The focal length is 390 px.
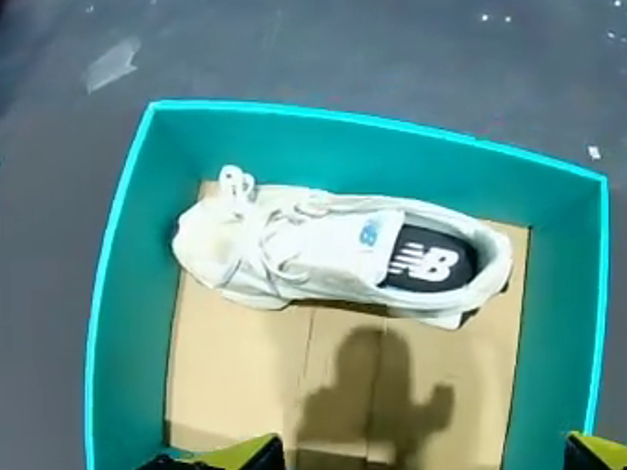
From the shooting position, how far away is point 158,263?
339 millimetres

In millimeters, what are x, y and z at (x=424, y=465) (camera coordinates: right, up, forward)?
(98, -222, 321)

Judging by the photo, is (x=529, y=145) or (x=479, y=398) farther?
(x=529, y=145)

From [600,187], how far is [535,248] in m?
0.119

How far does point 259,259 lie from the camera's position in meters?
0.293

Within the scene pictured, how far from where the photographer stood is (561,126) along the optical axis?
4.108ft

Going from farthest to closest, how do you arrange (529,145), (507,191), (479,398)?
(529,145), (479,398), (507,191)

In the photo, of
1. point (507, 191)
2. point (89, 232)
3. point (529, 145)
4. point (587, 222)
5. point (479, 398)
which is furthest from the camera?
point (529, 145)

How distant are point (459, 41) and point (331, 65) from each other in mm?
519

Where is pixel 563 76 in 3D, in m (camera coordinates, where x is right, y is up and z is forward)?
(0.973, 0.720, 1.314)

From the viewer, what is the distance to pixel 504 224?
37.5 cm

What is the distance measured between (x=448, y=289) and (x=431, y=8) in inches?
60.61

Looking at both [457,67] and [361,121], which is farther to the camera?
[457,67]

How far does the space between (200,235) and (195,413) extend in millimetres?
173

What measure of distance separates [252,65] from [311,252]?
3.953 feet

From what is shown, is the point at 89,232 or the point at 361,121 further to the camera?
the point at 89,232

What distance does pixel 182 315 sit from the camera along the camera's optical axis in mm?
377

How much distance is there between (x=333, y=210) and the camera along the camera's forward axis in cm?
29.1

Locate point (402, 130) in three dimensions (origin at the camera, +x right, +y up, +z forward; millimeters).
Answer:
(59, 74, 265)

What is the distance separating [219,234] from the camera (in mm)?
320

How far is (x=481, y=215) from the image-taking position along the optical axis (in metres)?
0.369

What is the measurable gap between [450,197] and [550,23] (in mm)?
1707

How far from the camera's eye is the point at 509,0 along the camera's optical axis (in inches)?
56.65
